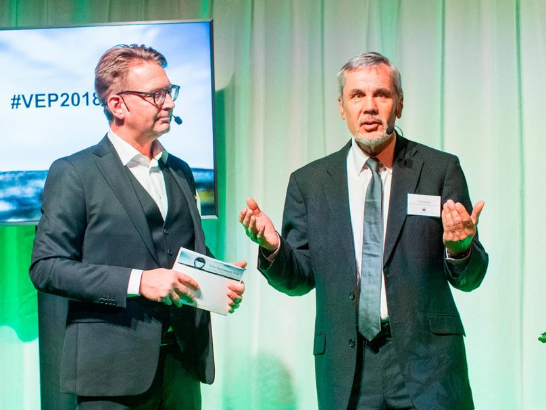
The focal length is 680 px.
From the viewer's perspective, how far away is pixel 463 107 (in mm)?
3738

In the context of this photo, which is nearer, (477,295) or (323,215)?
(323,215)

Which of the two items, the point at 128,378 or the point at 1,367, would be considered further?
the point at 1,367

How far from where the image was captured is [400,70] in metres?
3.77

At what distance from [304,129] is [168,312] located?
1.92m

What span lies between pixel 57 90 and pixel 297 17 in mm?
1380

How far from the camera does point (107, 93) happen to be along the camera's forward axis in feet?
7.52

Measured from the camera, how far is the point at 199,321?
2.13 meters

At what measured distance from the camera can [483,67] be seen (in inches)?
147

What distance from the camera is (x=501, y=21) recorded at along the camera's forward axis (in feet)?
12.2

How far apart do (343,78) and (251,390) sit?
199cm

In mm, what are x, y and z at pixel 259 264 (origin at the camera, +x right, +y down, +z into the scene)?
(-43, 190, 2176)

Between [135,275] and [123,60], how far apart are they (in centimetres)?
78

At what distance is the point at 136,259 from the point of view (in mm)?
2064

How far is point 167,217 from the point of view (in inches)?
84.3

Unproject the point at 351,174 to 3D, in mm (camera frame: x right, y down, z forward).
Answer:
(270, -106, 2338)

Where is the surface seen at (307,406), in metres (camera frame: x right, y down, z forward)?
(0.19, 1.10, 3.71)

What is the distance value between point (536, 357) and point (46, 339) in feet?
8.14

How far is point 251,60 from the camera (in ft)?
12.5

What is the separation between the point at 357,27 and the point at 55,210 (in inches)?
91.8

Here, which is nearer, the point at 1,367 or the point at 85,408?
the point at 85,408
